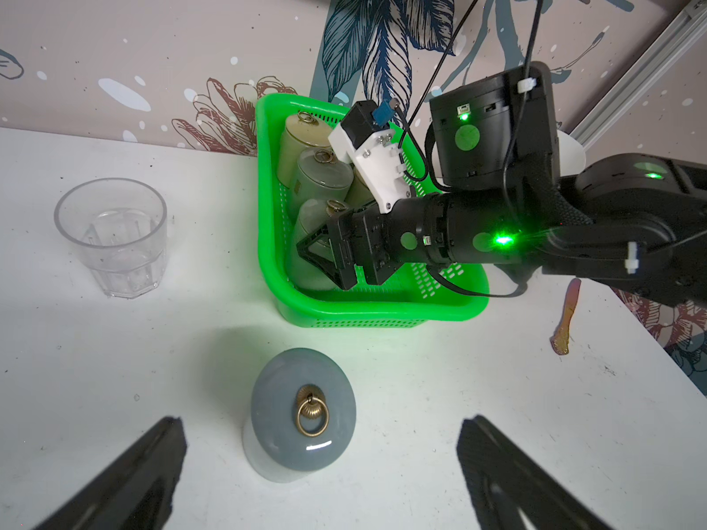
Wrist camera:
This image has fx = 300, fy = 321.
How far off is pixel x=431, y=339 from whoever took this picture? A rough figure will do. 0.41 meters.
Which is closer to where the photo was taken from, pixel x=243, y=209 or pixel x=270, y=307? Pixel x=270, y=307.
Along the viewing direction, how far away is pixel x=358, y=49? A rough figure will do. 0.48 meters.
